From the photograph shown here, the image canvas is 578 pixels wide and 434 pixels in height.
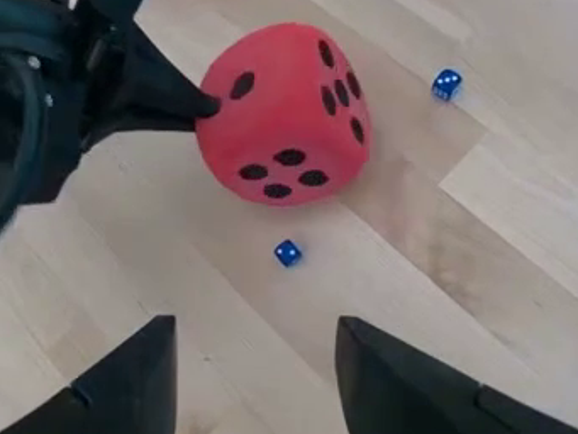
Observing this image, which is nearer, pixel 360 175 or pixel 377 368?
pixel 377 368

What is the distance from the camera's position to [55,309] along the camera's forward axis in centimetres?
40.3

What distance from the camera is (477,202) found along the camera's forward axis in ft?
1.19

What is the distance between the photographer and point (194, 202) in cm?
40.0

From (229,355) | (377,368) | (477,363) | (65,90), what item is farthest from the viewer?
(229,355)

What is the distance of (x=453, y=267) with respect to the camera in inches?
14.08

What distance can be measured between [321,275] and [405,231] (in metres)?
0.06

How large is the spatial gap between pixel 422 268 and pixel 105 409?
31.5cm

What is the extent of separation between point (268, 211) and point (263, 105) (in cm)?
10.6

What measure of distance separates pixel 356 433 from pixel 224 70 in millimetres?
259

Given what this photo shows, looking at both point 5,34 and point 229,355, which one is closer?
point 5,34

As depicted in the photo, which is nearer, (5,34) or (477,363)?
(5,34)

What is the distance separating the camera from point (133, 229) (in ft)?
1.33

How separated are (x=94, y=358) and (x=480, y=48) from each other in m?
0.34

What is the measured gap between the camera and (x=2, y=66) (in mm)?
221

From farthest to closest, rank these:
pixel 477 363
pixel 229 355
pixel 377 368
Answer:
pixel 229 355 > pixel 477 363 > pixel 377 368

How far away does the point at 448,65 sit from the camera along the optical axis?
1.262 ft

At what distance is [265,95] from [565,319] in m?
0.22

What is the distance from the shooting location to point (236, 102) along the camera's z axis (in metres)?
0.31

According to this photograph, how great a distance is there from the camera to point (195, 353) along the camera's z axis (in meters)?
0.38

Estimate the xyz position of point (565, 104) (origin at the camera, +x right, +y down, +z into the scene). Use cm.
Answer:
(16.6, -6.8, 36.6)

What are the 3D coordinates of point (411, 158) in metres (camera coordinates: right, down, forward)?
(0.078, -0.038, 0.377)

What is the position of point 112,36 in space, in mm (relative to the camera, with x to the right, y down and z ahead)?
(-82, -84, 250)
